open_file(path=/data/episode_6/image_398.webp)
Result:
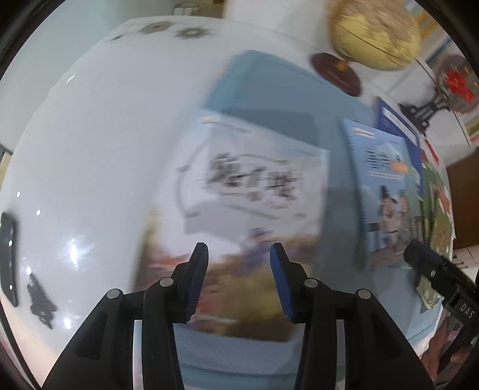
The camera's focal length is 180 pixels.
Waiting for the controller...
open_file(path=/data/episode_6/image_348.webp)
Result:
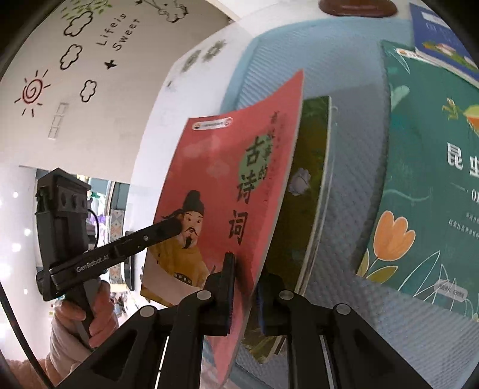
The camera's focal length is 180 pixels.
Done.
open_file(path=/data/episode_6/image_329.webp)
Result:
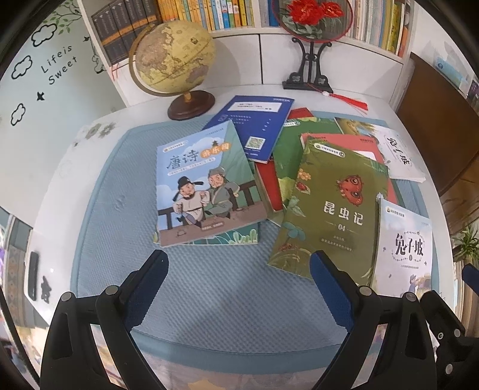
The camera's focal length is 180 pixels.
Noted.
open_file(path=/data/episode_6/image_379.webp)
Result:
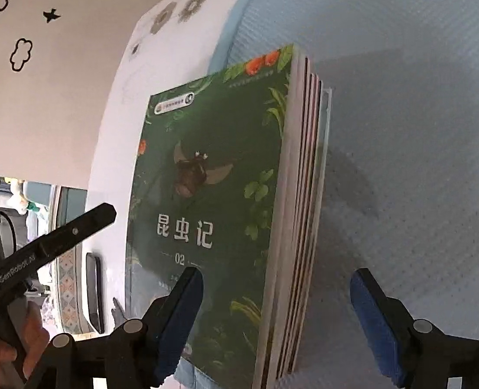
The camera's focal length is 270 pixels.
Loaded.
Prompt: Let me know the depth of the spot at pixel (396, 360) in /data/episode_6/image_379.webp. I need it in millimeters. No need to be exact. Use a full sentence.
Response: The camera sees the spot at pixel (396, 360) in /data/episode_6/image_379.webp at a depth of 54 mm.

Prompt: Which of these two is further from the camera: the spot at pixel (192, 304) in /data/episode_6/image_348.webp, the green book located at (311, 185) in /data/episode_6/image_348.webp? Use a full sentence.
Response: Of the spot at pixel (192, 304) in /data/episode_6/image_348.webp and the green book located at (311, 185) in /data/episode_6/image_348.webp, the more distant from the viewpoint is the green book located at (311, 185) in /data/episode_6/image_348.webp.

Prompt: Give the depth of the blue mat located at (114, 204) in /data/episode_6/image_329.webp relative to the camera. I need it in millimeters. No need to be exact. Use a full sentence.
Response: In camera coordinates, the blue mat located at (114, 204) in /data/episode_6/image_329.webp has a depth of 313 mm.

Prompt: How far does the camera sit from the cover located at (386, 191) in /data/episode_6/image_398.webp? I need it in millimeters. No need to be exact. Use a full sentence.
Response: The camera sees the cover located at (386, 191) in /data/episode_6/image_398.webp at a depth of 189 mm.

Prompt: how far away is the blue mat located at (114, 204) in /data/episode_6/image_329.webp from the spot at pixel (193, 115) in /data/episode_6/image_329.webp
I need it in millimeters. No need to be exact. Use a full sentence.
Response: The real-world distance between the spot at pixel (193, 115) in /data/episode_6/image_329.webp and the blue mat located at (114, 204) in /data/episode_6/image_329.webp is approximately 280 mm.

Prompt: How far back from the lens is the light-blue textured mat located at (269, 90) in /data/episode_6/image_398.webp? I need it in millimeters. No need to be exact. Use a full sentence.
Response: The camera is separated from the light-blue textured mat located at (269, 90) in /data/episode_6/image_398.webp by 212 mm.

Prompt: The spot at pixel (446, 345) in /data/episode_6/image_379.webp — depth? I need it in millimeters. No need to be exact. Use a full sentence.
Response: As far as I can tell, the spot at pixel (446, 345) in /data/episode_6/image_379.webp is 51 mm from the camera.

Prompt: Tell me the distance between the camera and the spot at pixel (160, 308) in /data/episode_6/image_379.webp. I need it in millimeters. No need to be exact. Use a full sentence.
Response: Relative to the camera, the spot at pixel (160, 308) in /data/episode_6/image_379.webp sits at a depth of 87 mm.

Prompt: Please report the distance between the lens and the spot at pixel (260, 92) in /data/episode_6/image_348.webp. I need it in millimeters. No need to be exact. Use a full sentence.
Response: As far as I can tell, the spot at pixel (260, 92) in /data/episode_6/image_348.webp is 177 mm from the camera.

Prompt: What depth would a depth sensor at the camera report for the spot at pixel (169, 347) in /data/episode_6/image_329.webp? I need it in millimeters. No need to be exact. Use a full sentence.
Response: Along the camera's viewing axis, the spot at pixel (169, 347) in /data/episode_6/image_329.webp is 184 mm out.

